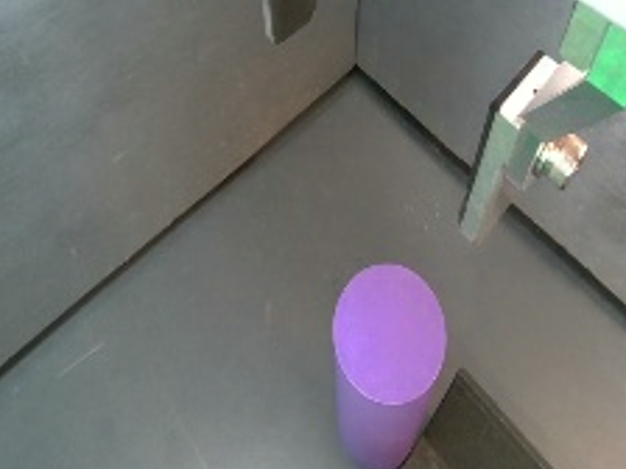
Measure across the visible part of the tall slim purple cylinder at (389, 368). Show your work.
Physical size ~ 4.4 cm
Edge pixels: (336, 368), (440, 368)
Size in pixels = 440 - 336 = 104 px
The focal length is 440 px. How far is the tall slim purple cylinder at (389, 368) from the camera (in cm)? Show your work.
Distance = focal length * physical size / size in pixels = 440 * 4.4 / 104 = 18.6 cm
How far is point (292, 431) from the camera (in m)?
0.267
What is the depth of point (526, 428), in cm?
26.9
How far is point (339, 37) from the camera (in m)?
0.395
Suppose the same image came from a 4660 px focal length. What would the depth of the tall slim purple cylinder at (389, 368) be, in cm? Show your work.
Distance = focal length * physical size / size in pixels = 4660 * 4.4 / 104 = 197.2 cm
